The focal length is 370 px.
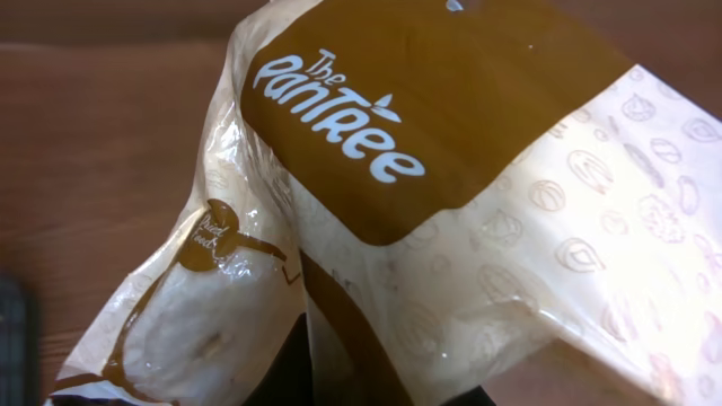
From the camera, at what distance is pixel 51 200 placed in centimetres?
42.1

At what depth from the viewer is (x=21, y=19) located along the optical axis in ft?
1.58

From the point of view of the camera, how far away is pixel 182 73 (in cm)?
48.8

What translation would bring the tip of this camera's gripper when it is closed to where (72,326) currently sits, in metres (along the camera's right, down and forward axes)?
(-0.304, 0.095, 0.286)

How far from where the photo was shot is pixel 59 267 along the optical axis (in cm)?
39.9

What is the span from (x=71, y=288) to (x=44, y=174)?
0.477 feet

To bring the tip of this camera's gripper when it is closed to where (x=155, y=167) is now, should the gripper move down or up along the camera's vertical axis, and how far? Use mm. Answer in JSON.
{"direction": "up", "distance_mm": 79}

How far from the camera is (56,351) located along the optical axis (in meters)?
0.37

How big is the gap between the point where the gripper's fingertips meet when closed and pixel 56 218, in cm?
47.4

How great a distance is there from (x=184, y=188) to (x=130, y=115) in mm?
127

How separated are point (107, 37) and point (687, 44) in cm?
88.9

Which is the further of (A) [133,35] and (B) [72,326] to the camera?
(A) [133,35]

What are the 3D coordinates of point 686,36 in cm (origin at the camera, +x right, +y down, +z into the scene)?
(53.7, -27.9, 60.3)

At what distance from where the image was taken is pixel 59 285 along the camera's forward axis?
1.289 ft

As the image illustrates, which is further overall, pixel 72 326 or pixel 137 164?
pixel 137 164

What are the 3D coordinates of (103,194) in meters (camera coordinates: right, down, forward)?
(-0.306, -0.012, 0.428)

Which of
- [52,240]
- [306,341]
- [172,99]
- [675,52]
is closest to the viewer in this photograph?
[306,341]

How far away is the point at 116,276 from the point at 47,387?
11.8 centimetres

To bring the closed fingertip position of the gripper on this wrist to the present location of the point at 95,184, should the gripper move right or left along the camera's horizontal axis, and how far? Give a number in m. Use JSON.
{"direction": "left", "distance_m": 0.317}

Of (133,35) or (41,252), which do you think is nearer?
(41,252)

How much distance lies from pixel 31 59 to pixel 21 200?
198 millimetres

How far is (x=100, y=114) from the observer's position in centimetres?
45.9

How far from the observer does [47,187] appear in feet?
1.40

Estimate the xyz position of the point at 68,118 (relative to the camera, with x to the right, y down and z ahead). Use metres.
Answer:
(-0.369, -0.107, 0.454)

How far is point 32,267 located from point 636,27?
913mm

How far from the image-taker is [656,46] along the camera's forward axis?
0.59 meters

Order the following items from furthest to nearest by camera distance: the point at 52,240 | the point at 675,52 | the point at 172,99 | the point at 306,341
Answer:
the point at 675,52, the point at 172,99, the point at 52,240, the point at 306,341
